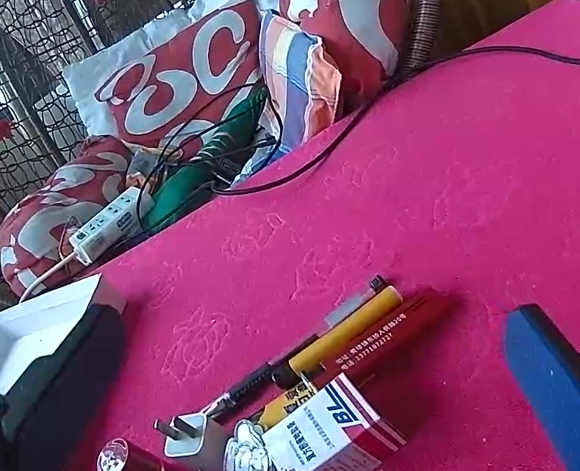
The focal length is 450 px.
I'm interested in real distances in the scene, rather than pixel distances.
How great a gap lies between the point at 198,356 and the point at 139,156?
577 millimetres

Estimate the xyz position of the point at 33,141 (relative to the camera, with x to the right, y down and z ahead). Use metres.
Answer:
(-0.555, -0.184, 0.849)

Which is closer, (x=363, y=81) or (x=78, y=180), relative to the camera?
(x=363, y=81)

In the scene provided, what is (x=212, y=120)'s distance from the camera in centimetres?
80.5

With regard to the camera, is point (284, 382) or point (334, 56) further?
point (334, 56)

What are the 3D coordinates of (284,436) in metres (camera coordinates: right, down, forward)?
(-0.003, 0.087, 0.182)

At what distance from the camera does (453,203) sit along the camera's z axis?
10.84 inches

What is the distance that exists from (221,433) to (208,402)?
2.02 inches

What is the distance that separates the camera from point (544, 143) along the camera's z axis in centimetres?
25.9

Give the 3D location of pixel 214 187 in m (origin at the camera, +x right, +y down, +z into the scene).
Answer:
(-0.100, -0.062, 0.592)

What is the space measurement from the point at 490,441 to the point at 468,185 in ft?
0.56

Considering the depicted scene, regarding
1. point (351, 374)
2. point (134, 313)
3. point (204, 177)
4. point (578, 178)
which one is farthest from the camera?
point (204, 177)

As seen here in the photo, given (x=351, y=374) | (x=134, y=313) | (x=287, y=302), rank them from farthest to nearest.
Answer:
(x=134, y=313) → (x=287, y=302) → (x=351, y=374)

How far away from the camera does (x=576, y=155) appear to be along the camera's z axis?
0.767ft

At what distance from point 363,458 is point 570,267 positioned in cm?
13.2

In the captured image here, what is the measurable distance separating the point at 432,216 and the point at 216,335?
0.17 metres

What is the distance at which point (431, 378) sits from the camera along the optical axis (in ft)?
0.66

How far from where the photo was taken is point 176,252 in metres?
0.44

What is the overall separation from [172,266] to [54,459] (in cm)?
35.4

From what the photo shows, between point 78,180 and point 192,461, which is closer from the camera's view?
point 192,461

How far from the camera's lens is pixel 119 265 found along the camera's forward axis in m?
0.50

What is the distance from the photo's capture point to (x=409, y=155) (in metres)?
0.34

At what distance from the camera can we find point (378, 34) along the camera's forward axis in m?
0.41
